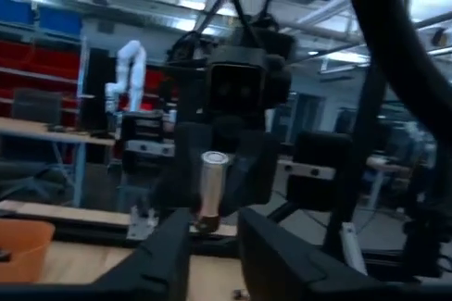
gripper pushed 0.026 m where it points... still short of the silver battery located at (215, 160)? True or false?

true

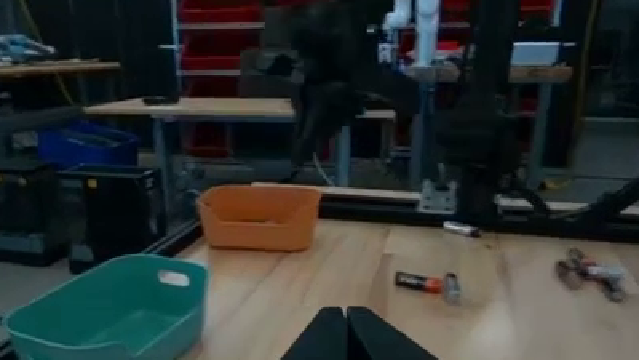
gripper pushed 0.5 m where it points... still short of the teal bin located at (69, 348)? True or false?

false

